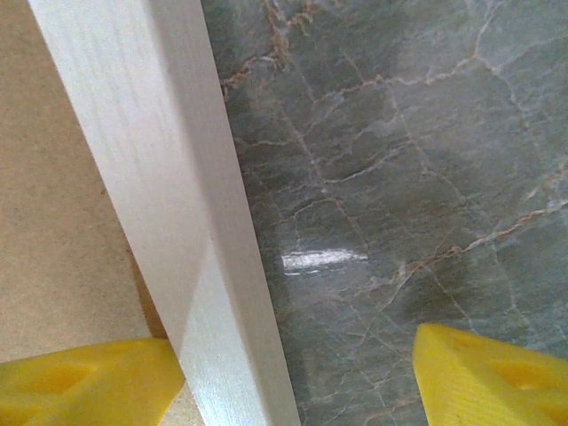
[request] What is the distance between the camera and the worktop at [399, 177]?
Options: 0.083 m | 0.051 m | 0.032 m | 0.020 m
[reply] 0.083 m
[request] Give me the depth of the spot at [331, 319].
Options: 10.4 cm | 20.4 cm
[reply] 10.4 cm
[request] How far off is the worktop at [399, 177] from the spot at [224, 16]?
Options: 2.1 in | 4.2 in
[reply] 2.1 in
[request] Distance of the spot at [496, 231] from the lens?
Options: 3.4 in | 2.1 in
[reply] 3.4 in
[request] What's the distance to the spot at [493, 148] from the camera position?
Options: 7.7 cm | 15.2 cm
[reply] 7.7 cm
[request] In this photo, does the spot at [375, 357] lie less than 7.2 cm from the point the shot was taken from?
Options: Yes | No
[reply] No
